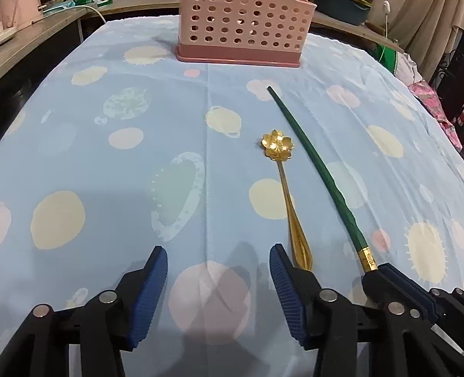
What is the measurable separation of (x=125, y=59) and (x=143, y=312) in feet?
1.021

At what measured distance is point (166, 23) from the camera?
0.388m

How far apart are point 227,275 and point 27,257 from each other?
0.135m

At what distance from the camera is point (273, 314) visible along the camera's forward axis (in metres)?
0.123

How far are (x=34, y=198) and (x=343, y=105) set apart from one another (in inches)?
13.30

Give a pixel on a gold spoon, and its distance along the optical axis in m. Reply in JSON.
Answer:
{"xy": [285, 187], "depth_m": 0.179}

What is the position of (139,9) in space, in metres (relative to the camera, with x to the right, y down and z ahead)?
(-0.249, -0.500, 0.498)

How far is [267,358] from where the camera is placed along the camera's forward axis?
0.107 metres

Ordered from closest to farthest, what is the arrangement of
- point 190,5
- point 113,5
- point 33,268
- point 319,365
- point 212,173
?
point 319,365 < point 33,268 < point 212,173 < point 190,5 < point 113,5

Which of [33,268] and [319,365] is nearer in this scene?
[319,365]

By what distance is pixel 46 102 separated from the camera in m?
0.208

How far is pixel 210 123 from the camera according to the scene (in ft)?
0.690

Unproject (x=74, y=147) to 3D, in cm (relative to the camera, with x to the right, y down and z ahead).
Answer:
(-13.6, -3.6, 17.4)

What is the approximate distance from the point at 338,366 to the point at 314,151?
0.182 meters

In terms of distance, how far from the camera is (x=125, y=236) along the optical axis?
138mm

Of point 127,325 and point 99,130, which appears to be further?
point 99,130

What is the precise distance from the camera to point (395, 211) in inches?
7.10

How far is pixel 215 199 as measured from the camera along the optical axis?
164 millimetres
